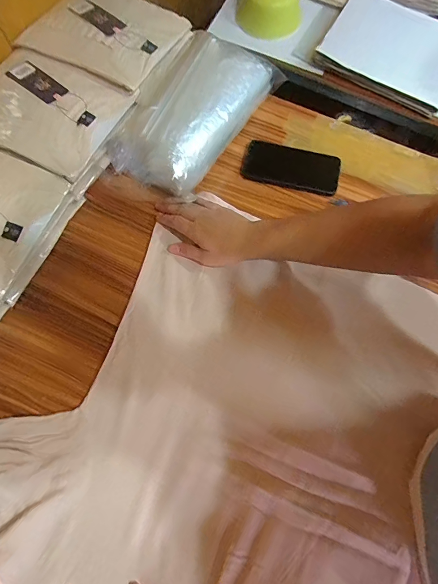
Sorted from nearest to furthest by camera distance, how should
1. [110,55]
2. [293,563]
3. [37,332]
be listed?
[293,563] → [37,332] → [110,55]

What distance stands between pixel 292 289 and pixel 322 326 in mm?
72

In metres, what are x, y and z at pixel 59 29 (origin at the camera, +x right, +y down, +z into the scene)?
(-0.283, -0.465, 0.601)

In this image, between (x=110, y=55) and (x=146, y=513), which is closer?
(x=146, y=513)

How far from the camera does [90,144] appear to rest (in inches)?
21.74

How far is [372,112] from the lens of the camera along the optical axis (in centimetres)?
68.0

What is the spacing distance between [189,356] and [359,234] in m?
0.287

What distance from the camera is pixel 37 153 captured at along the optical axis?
0.528 meters

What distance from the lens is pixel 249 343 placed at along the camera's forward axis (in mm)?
508

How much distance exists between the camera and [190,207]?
1.822ft

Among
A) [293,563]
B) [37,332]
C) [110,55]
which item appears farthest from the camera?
[110,55]

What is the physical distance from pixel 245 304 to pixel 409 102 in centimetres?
49.9

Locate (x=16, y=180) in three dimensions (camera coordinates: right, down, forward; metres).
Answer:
(-0.305, -0.168, 0.512)

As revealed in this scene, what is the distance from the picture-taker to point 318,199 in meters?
0.586

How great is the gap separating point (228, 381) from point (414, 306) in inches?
12.28

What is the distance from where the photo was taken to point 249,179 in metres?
0.600

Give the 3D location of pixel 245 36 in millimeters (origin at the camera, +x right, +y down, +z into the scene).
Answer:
(56, -529, 702)

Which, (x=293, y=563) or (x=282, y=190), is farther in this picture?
(x=282, y=190)

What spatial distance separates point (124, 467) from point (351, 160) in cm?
62.0

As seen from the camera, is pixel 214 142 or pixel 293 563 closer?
pixel 293 563

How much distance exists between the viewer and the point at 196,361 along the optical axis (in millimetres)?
505

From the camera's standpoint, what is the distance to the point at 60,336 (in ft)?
1.698

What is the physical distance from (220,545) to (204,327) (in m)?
0.285
